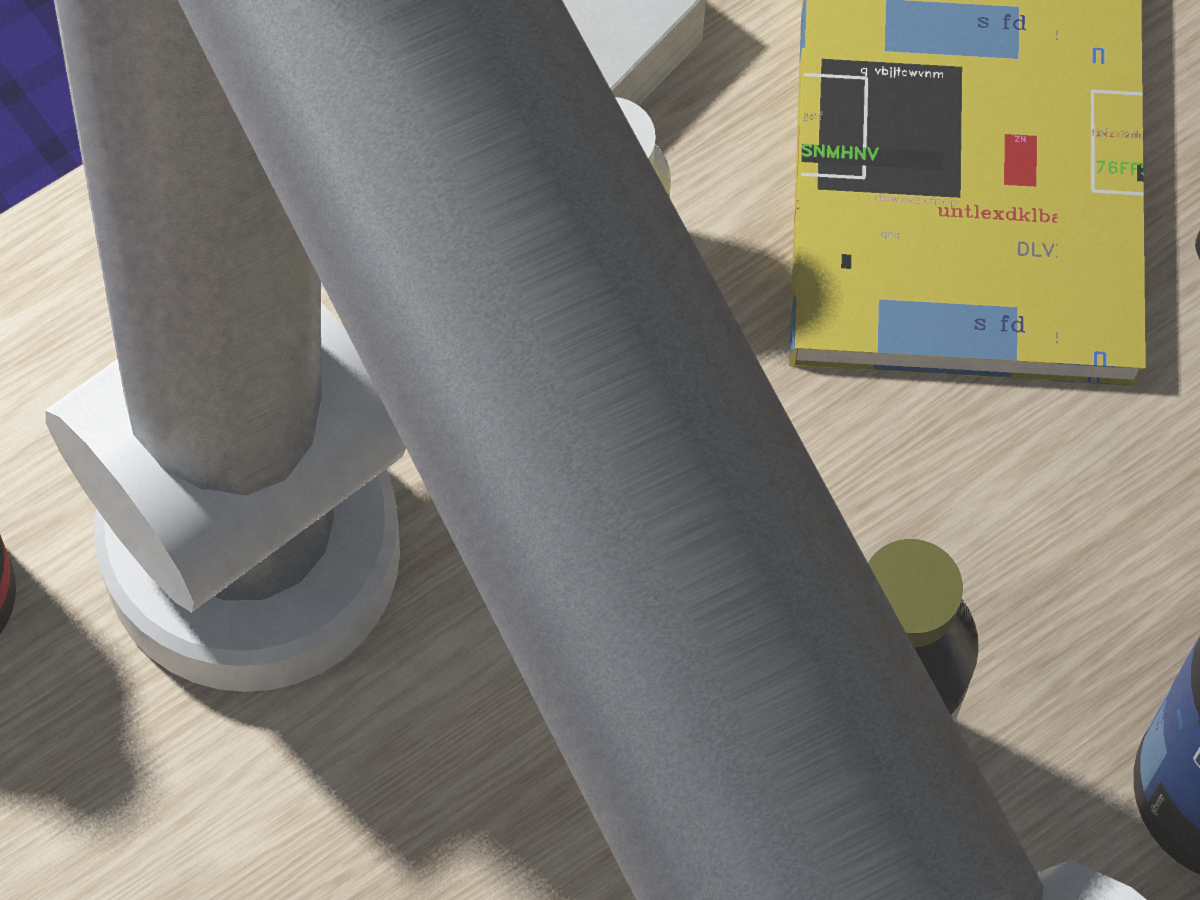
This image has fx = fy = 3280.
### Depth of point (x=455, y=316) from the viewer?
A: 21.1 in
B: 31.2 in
A

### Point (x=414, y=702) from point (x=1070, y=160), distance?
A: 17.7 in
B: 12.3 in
B

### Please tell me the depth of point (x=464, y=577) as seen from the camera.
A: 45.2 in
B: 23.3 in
A

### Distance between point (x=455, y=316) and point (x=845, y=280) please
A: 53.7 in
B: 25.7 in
B

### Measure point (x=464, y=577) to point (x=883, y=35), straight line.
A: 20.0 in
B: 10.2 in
B

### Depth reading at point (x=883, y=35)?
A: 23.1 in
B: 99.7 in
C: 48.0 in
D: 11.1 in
C

